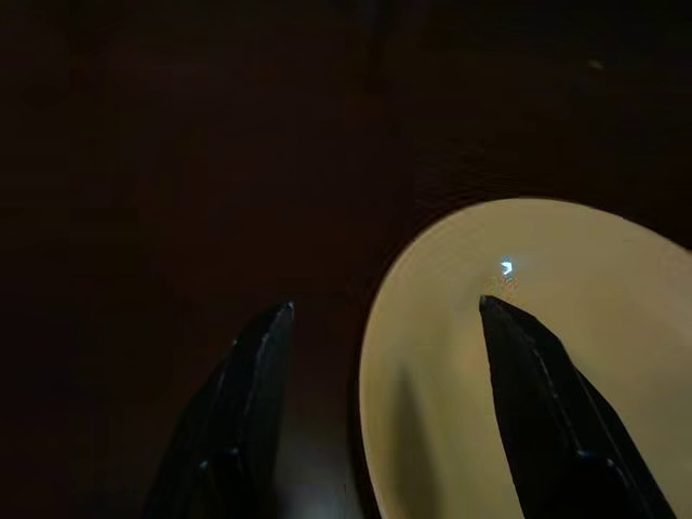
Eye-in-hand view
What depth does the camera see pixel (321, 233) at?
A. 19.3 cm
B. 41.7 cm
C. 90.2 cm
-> A
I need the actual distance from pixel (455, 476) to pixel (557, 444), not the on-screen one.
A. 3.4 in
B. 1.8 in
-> A
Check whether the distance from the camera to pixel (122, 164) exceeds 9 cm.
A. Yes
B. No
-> A
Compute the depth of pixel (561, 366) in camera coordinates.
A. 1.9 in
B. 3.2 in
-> B
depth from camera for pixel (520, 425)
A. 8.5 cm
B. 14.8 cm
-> A
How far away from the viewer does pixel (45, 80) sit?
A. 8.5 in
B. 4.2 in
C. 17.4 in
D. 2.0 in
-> A
